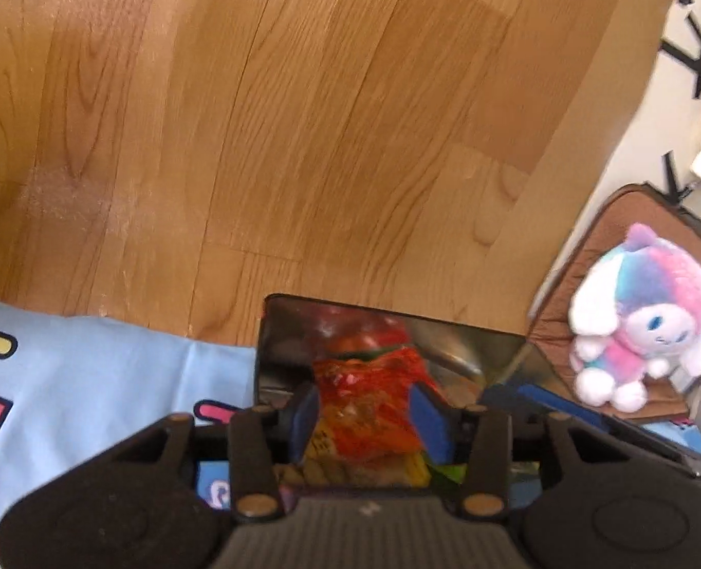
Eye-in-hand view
Operator: distance from the point at <100, 242> to the point at <139, 220>?
(1) 1.5 inches (2) 2.4 inches (3) 1.0 inches
Robot: 1
Operator: For the point at <455, 62> and the point at <202, 451>, whose distance to the camera is larger?
(1) the point at <202, 451> (2) the point at <455, 62>
Robot: 2
Operator: What's the z-distance of the point at <254, 338> from the camera?
(1) 16.6 inches (2) 11.6 inches
Robot: 2
Operator: What's the z-distance of the point at <139, 220> from the camera?
(1) 6.1 inches (2) 3.4 inches (3) 10.8 inches (4) 1.9 inches
Robot: 3
Operator: How far away from the viewer does the point at <395, 289> sit?
(1) 21.3 inches (2) 14.3 inches
Robot: 2
Operator: Camera distance of the point at <291, 552>?
(1) 1.0 inches (2) 3.2 inches (3) 1.8 inches
Robot: 3
Operator: Could you work out the distance between the point at <395, 289> and the point at <291, 552>?
(1) 23.0 inches (2) 12.7 inches
Robot: 2
